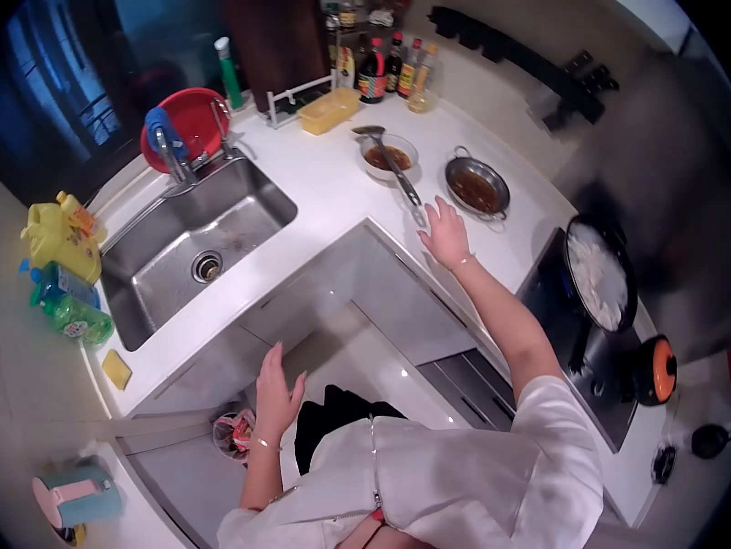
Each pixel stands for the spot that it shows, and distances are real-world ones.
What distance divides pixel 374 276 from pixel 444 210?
0.506 m

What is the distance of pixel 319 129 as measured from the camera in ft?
2.605

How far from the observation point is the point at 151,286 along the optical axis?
745 millimetres

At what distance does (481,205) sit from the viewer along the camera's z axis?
737mm

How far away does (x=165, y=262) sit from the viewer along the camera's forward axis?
2.560 feet

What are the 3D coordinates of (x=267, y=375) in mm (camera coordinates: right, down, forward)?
(-160, 165, 418)

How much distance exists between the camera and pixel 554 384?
25.8cm

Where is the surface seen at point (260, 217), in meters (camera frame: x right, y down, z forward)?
(-0.353, -0.193, 0.887)

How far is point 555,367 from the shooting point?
0.301 m

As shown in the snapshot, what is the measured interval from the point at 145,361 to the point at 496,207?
3.336 ft

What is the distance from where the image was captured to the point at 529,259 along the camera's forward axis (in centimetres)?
69.9

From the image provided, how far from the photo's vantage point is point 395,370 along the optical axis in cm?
138.5

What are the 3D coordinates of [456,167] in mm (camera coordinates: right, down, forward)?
(255, -295, 710)

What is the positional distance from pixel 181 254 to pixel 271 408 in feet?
2.256

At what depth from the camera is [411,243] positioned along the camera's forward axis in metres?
0.679

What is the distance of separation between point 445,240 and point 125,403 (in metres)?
0.792
